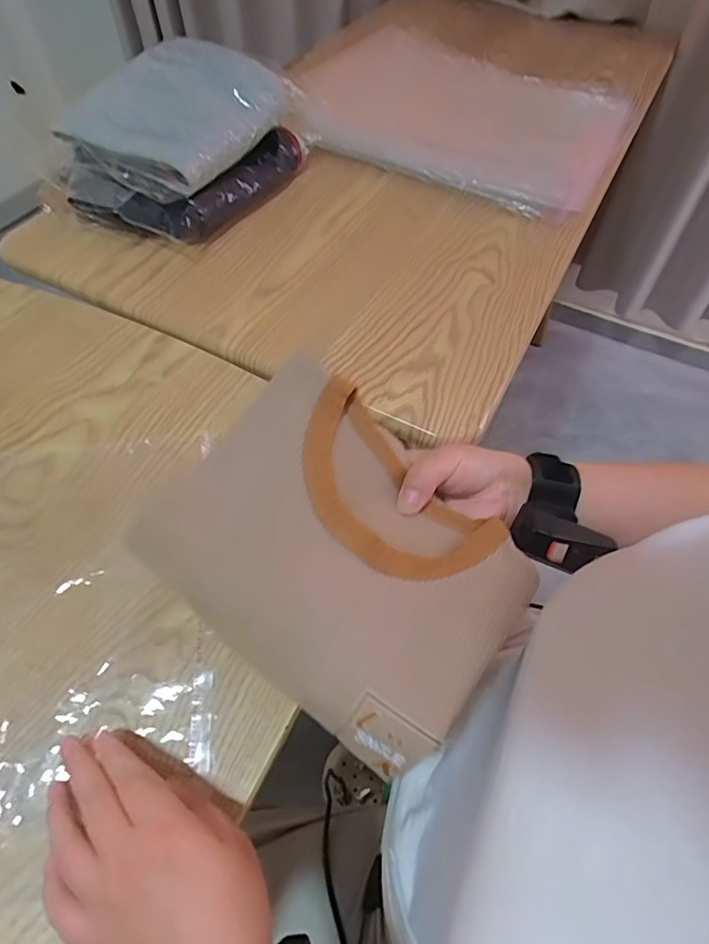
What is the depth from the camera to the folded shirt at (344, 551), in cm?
29.7
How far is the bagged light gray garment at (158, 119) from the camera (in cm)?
55.6
